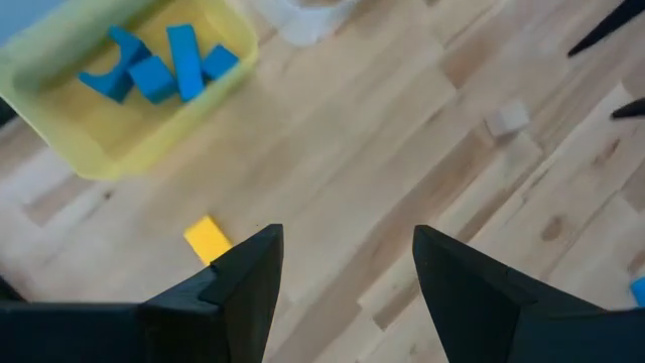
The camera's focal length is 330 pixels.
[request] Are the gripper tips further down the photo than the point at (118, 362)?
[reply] Nope.
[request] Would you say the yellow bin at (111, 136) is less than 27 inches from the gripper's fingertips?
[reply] Yep.
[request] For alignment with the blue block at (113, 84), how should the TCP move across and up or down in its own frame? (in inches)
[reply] 8.0 inches left, 1.6 inches up.
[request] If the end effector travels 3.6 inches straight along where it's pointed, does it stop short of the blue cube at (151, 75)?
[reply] Yep.
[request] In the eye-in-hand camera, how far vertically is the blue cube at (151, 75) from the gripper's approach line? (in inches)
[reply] 1.9 inches up.
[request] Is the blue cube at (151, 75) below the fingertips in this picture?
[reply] Nope.
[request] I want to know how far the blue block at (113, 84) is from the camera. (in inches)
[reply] 11.6 inches.
